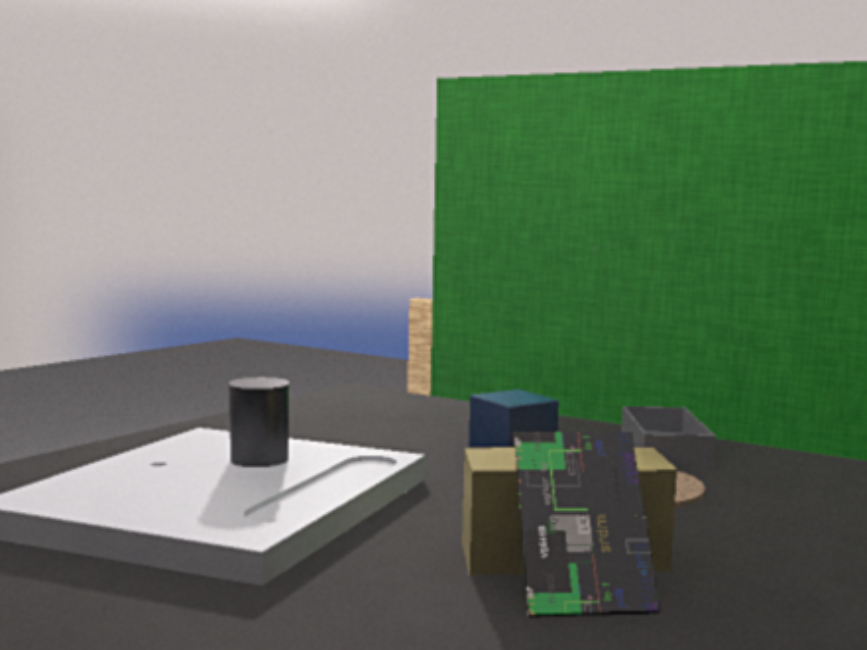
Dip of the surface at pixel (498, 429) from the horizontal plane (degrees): 90
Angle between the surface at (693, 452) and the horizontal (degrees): 90
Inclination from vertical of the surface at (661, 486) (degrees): 0
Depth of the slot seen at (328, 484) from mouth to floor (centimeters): 0.4
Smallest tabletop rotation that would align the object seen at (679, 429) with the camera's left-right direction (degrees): 88
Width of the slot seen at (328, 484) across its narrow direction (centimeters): 3.4
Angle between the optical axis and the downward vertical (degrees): 83
